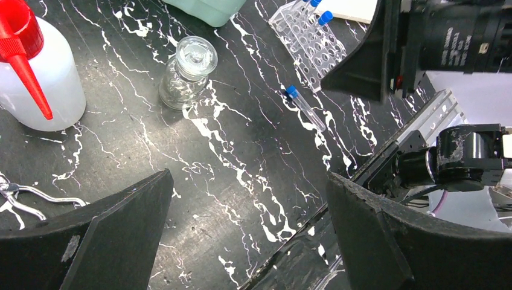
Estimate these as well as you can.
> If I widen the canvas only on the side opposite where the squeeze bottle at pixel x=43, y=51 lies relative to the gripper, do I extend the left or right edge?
right
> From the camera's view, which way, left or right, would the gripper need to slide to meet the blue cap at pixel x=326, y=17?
right
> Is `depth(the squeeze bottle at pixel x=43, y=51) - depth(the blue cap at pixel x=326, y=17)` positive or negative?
negative
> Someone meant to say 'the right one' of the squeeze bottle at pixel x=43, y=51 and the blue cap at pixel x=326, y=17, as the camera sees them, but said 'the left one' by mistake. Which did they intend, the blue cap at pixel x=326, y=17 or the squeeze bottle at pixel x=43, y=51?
the blue cap
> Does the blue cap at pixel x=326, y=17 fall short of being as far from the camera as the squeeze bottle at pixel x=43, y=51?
no
